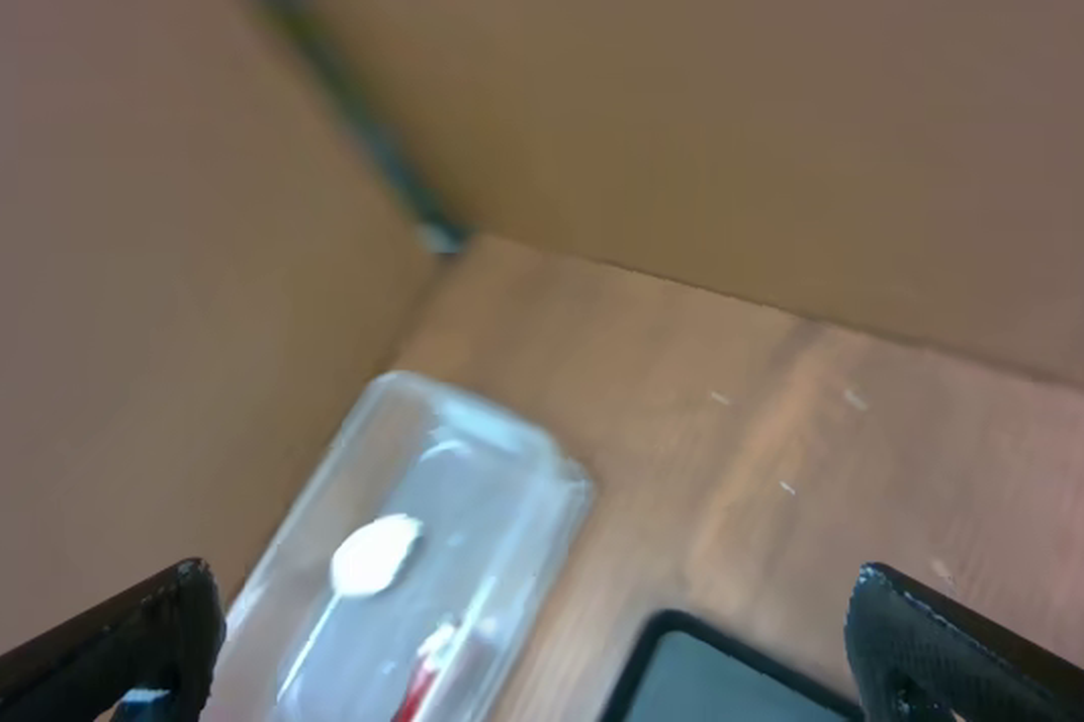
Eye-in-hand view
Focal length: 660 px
Judging from the image, the white wad located at (377, 557) is about 9 centimeters long.
The true width of the white wad located at (377, 557) is 5 centimeters.
The nearer to the camera, of the white wad located at (377, 557) and the black tray located at (723, 684), is the black tray.
